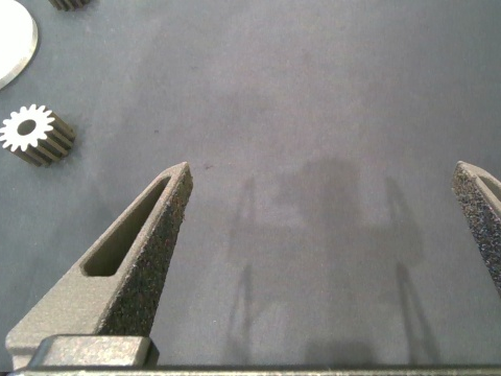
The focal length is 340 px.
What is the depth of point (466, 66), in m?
0.286
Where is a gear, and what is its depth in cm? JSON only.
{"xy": [39, 137], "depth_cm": 25.2}
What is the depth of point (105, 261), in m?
0.083
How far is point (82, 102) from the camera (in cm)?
29.4
